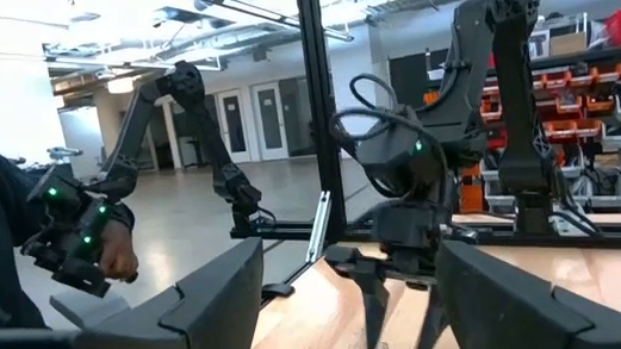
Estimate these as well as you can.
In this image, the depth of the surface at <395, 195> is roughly 38.6 centimetres.
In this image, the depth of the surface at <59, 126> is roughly 449.5 centimetres.
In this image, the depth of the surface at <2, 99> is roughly 408.7 centimetres.
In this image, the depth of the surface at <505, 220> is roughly 72.0 centimetres.
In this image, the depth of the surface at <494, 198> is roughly 220.7 centimetres.
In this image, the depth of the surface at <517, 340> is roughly 6.9 centimetres.
